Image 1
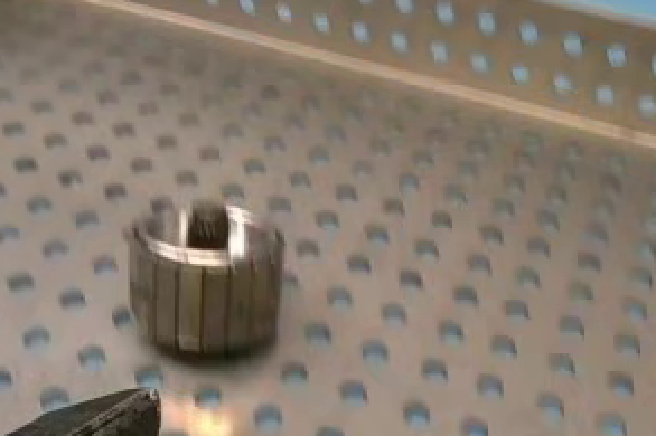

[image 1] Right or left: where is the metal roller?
left
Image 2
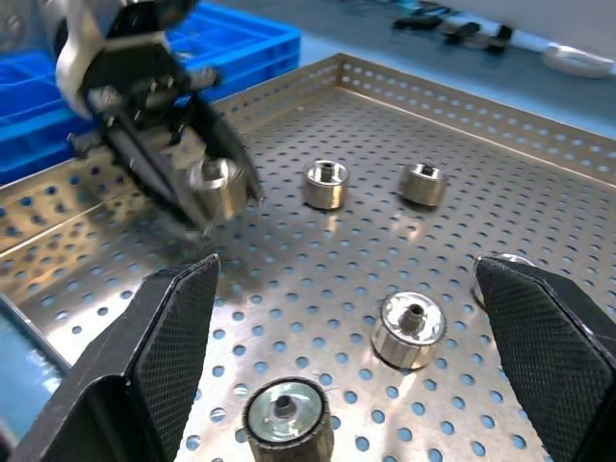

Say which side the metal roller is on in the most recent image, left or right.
right
